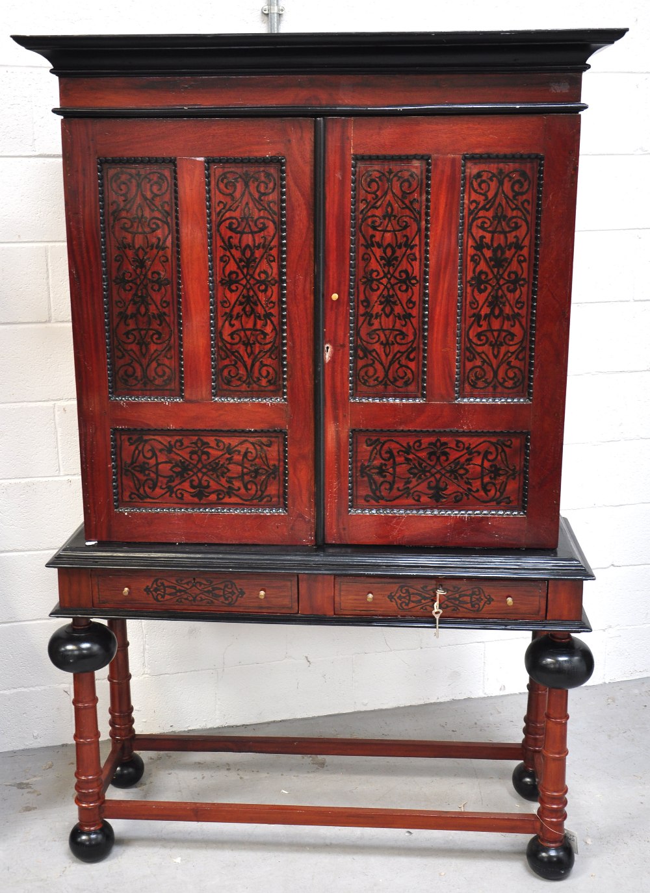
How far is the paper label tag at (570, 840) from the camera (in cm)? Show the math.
Endpoints: (566, 829), (577, 854)
Real size ≈ 8.1 cm
Size in pixels = sqrt((577 - 566)^2 + (854 - 829)^2) = 27 px
Focal length ≈ 910 px
Distance from the camera = focal length * real size / size in pixels = 910 * 8.1 / 27 = 273.0 cm
